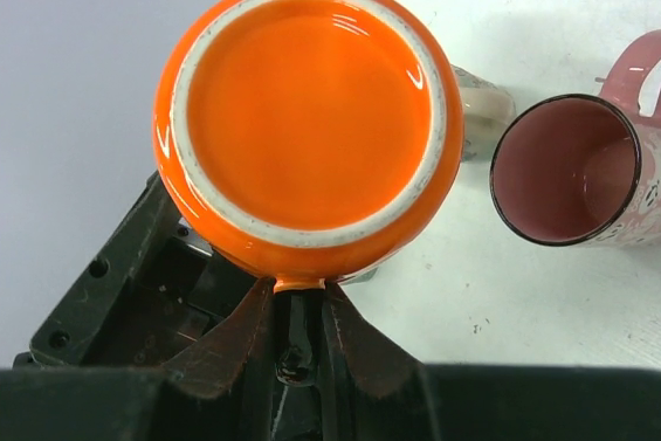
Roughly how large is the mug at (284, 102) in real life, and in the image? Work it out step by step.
Physical size ≈ 8.0 cm
Endpoints: (200, 18), (416, 234)
Size in pixels = sqrt((416 - 200)^2 + (234 - 18)^2) = 305 px
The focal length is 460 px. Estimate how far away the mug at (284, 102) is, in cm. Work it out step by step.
Distance = focal length * physical size / size in pixels = 460 * 8.0 / 305 = 12.1 cm
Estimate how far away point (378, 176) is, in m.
0.12
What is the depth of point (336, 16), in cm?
12.4
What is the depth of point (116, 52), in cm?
56.1
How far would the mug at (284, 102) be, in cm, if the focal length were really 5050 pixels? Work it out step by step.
Distance = focal length * physical size / size in pixels = 5050 * 8.0 / 305 = 132.5 cm
